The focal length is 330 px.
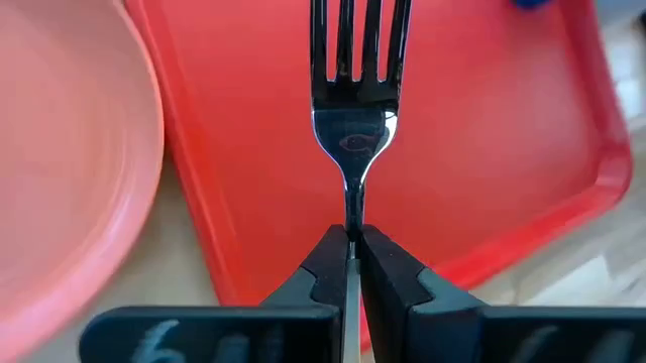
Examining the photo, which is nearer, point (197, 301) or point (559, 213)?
point (197, 301)

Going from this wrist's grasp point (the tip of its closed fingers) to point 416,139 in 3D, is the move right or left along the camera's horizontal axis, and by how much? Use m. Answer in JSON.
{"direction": "right", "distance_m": 0.069}

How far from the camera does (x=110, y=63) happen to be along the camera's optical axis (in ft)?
0.600

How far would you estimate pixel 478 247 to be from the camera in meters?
0.302

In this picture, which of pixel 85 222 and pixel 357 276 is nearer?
pixel 357 276

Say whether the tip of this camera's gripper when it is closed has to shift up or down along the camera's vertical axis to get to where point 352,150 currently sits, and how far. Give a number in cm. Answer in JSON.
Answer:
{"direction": "up", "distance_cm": 2.9}

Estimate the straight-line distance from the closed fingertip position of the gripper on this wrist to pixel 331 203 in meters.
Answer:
0.140

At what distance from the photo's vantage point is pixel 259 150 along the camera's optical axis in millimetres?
232

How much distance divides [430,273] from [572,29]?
44.1 cm

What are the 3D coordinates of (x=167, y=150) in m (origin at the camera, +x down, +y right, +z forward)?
(-0.021, -0.097, 0.199)

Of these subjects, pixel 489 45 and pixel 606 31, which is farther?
pixel 606 31

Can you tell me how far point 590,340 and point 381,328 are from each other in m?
0.047

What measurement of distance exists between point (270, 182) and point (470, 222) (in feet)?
0.625

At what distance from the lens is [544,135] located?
352 mm

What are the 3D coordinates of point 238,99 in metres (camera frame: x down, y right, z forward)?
(-0.060, -0.061, 0.229)

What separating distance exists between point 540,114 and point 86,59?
40.7 centimetres

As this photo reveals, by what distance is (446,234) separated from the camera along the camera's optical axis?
0.289 metres

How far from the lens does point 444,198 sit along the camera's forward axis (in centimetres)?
29.2

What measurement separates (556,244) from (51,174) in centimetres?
44.2

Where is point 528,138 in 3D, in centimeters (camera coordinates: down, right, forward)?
(-4.8, 21.4, 34.1)

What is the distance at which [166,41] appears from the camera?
8.27 inches

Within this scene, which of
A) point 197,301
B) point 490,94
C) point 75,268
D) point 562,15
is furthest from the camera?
point 562,15

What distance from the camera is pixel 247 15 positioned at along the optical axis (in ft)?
0.777

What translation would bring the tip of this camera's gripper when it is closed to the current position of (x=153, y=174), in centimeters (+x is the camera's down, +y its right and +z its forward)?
(-2.4, -10.3, 6.7)

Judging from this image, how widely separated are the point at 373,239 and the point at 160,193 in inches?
6.44

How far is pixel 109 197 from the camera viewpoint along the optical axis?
0.614 feet

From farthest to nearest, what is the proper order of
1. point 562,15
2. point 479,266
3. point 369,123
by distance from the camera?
point 562,15 > point 479,266 > point 369,123
